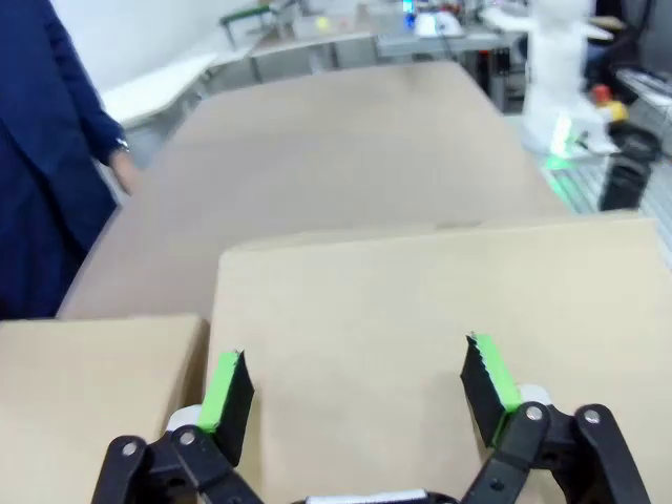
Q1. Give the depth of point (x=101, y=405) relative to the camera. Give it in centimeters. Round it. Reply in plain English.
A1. Point (x=101, y=405) is at a depth of 17cm.

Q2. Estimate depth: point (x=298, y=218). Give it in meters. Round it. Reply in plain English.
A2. Measured from the camera, point (x=298, y=218) is 0.42m away.

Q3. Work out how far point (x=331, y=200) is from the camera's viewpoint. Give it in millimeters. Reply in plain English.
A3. The z-distance from the camera to point (x=331, y=200) is 432mm.

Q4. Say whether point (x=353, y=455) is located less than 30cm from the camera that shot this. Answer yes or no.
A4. Yes

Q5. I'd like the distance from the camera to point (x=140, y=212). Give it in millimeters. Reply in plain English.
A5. From where the picture was taken, point (x=140, y=212) is about 491mm away.

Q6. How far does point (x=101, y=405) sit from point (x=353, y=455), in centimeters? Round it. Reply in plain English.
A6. A string stretched from point (x=353, y=455) to point (x=101, y=405) would measure 15cm.

